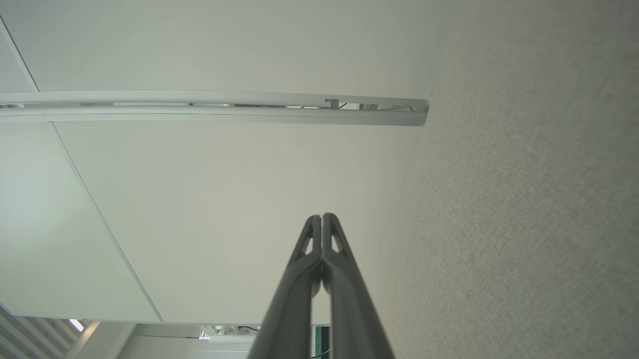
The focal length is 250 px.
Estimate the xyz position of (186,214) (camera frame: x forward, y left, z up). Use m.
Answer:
(0.804, 0.435, -0.051)

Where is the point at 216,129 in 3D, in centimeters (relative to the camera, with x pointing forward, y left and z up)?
(66.2, 27.7, 18.6)

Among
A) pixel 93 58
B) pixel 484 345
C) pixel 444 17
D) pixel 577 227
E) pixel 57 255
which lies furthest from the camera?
pixel 57 255

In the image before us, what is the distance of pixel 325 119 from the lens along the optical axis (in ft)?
2.105

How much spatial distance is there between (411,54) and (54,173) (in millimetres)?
1057

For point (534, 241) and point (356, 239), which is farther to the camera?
point (356, 239)

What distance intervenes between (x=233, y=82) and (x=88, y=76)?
374 millimetres

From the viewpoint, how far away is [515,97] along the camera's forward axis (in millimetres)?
160

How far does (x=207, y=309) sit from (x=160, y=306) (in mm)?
210

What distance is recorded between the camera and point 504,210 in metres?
0.167

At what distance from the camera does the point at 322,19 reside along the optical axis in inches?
20.88

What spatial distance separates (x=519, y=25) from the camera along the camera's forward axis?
0.156m

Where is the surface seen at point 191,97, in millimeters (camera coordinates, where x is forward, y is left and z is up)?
(623, 327, 258)

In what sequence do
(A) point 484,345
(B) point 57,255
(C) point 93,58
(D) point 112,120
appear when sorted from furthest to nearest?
1. (B) point 57,255
2. (D) point 112,120
3. (C) point 93,58
4. (A) point 484,345

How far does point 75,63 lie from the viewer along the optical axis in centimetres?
58.1

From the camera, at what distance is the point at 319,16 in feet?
1.735

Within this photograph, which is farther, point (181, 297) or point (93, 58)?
point (181, 297)

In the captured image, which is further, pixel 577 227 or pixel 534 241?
pixel 534 241

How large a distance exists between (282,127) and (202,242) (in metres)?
0.513

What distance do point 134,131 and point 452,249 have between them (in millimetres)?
796

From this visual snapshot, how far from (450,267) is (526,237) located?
9.4cm

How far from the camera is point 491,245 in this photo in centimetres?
17.8

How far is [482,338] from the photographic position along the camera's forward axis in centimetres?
18.2
